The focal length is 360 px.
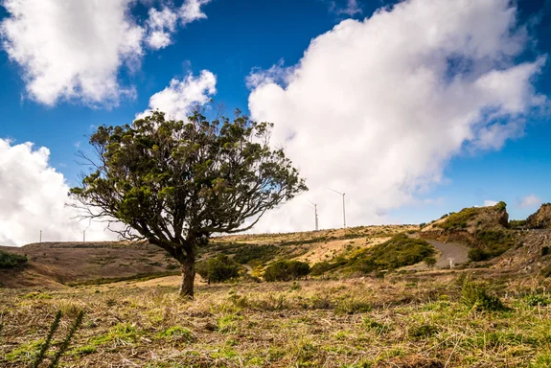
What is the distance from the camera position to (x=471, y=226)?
5517 centimetres

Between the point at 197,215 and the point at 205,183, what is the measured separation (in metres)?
1.72

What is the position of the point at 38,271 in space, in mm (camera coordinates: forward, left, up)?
(53638, 35118, -13001)

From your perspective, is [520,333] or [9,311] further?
[9,311]

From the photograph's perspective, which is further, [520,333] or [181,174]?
[181,174]

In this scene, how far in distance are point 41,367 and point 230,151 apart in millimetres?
14773

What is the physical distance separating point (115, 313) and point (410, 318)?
7.14m

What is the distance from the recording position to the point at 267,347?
6.38m

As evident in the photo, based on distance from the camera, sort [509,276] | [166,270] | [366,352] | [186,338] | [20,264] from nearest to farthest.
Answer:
1. [366,352]
2. [186,338]
3. [509,276]
4. [20,264]
5. [166,270]

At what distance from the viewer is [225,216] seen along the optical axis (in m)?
19.0

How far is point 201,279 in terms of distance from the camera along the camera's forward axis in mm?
54299

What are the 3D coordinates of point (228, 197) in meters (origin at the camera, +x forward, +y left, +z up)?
(18.61, 2.43, -0.72)

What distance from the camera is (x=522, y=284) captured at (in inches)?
593

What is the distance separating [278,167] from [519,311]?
1404cm

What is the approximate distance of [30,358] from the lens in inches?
228

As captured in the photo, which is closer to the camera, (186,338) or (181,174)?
(186,338)

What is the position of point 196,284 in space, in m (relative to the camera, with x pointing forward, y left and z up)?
(47.73, 10.41, -13.25)

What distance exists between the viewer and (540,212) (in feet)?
191

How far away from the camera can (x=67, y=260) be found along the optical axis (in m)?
70.7

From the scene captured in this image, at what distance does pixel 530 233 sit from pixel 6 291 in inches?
2118

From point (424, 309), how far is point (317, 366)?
5.14 meters

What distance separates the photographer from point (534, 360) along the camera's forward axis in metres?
4.96

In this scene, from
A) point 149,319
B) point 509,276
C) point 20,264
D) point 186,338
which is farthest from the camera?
point 20,264
